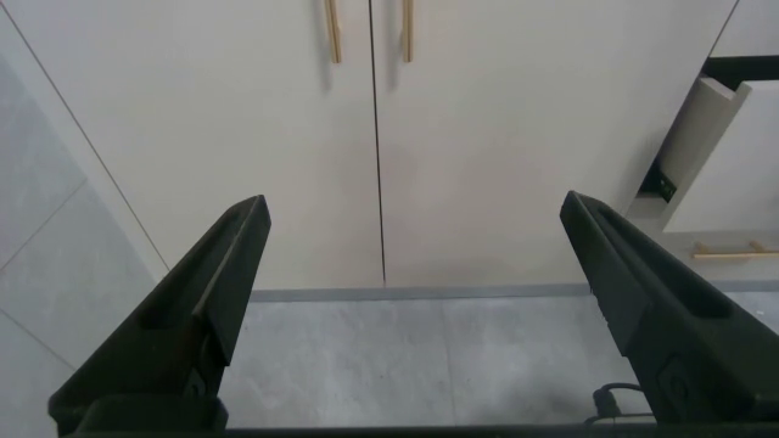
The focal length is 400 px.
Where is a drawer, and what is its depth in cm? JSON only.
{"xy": [718, 159], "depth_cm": 52.0}
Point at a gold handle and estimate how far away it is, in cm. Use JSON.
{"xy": [334, 31], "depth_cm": 46.8}
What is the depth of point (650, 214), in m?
0.65
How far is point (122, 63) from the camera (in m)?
0.53
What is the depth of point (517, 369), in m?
0.77
